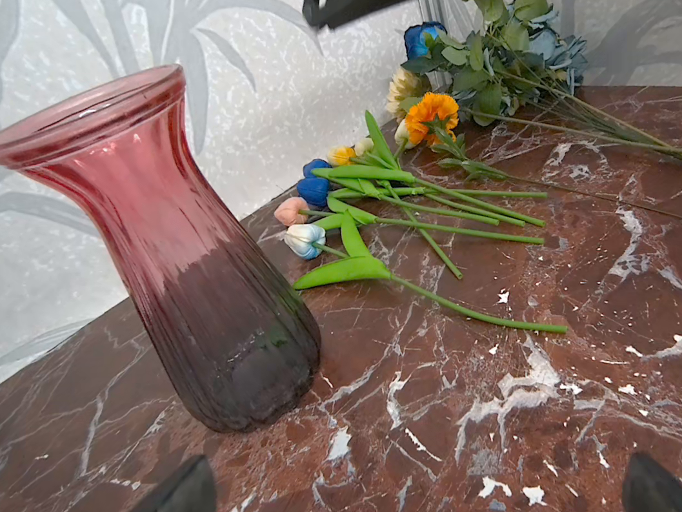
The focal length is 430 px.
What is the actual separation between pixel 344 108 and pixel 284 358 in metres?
0.508

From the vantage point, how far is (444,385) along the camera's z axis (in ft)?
0.973

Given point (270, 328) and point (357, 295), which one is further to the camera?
point (357, 295)

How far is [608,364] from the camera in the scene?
0.838ft

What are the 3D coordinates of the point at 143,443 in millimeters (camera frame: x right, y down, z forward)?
(-144, 132, 371)

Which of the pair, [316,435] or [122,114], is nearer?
[122,114]

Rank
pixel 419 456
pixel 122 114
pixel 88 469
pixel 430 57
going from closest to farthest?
pixel 122 114
pixel 419 456
pixel 88 469
pixel 430 57

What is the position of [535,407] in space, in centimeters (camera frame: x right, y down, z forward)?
(12.1, 8.7, 25.6)

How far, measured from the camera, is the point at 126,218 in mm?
261

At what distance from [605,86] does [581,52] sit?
56 mm

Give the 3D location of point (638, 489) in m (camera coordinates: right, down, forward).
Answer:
(0.060, 0.044, 0.080)

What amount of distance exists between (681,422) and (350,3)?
0.304 metres

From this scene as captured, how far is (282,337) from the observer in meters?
0.317

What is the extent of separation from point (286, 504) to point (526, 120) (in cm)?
49.2

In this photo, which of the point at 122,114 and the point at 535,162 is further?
the point at 535,162

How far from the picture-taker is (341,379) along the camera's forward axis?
33.9 centimetres

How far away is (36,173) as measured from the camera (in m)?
0.237

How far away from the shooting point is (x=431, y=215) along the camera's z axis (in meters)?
0.460

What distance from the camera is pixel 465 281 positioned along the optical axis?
1.194 ft

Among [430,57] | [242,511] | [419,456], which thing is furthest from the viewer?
[430,57]

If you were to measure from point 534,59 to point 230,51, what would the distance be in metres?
0.411

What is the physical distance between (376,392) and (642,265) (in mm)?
221

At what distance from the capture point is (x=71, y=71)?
525 millimetres
